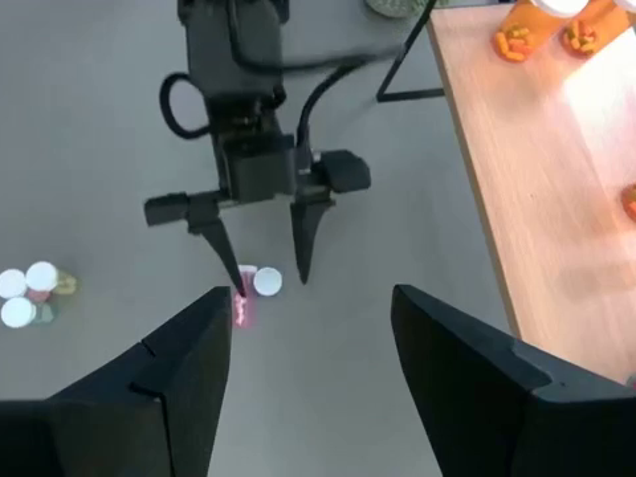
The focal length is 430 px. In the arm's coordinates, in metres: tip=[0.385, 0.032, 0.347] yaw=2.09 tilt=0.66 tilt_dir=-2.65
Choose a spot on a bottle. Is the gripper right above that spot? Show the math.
Bottle: pixel (524, 21)
Where the gripper would land: (282, 355)
Gap right in the picture ≈ 0.194 m
Gap up in the picture ≈ 0.258 m
Picture right, in the arm's axes = (cos(yaw), sin(yaw)) = (cos(2.09), sin(2.09)) = (-0.496, 0.868)
Picture up, in the arm's axes = (-sin(yaw), cos(yaw)) = (-0.868, -0.496)
Move = gap right × picture right + gap up × picture up = 0.194 × (-0.496, 0.868) + 0.258 × (-0.868, -0.496) = (-0.320, 0.040) m
New position = tip + move = (0.385, 0.032) + (-0.320, 0.040) = (0.065, 0.072) m
Length of the move = √((-0.320)² + 0.040²) = 0.322 m
Lined up (within 0.02 m)? 0.322 ≥ 0.02, so no
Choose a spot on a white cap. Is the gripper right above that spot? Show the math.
White cap: pixel (20, 310)
Where the gripper would land: (282, 355)
Gap right in the picture ≈ -0.236 m
Gap up in the picture ≈ 0.035 m
Picture right, in the arm's axes = (cos(yaw), sin(yaw)) = (cos(2.09), sin(2.09)) = (-0.496, 0.868)
Picture up, in the arm's axes = (-sin(yaw), cos(yaw)) = (-0.868, -0.496)
Move = gap right × picture right + gap up × picture up = -0.236 × (-0.496, 0.868) + 0.035 × (-0.868, -0.496) = (0.087, -0.222) m
New position = tip + move = (0.385, 0.032) + (0.087, -0.222) = (0.472, -0.190) m
Length of the move = √(0.087² + (-0.222)²) = 0.238 m
Lined up (within 0.02 m)? 0.238 ≥ 0.02, so no
